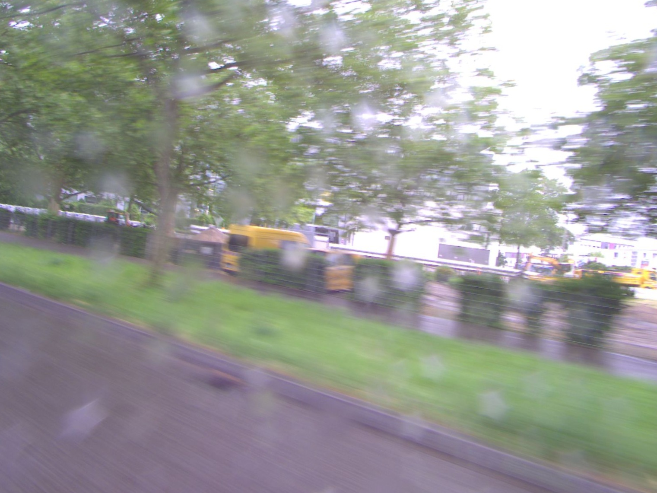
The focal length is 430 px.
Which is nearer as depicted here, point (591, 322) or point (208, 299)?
point (208, 299)

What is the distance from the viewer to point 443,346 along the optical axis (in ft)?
25.4

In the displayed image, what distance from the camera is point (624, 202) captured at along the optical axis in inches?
533

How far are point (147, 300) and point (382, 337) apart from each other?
166 inches

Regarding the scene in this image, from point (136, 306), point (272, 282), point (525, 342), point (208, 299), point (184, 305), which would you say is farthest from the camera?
point (272, 282)

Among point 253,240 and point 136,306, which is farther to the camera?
point 253,240

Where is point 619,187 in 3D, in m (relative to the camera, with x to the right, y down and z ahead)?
(8.16, -1.58, 11.72)

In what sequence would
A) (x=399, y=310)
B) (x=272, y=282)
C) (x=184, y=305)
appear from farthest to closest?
(x=272, y=282) → (x=399, y=310) → (x=184, y=305)

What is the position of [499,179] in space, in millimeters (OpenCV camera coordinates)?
(5297, -1978, 13029)

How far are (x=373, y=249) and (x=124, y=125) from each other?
143 ft

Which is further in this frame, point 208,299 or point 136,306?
point 208,299

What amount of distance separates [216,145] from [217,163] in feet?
4.18

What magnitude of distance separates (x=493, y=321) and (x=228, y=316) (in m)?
8.02

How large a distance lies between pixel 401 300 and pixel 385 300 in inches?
22.9

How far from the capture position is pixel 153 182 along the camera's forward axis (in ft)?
83.3

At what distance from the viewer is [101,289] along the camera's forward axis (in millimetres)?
8074

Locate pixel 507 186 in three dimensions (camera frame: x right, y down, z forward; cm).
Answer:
(612, -196, 1437)

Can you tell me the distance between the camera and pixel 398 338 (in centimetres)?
744

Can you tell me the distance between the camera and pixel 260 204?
22270 millimetres

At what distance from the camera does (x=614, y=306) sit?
417 inches

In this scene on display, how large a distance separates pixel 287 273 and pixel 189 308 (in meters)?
8.67

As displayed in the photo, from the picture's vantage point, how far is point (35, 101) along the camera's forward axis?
1801 centimetres

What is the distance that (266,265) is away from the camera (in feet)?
56.1
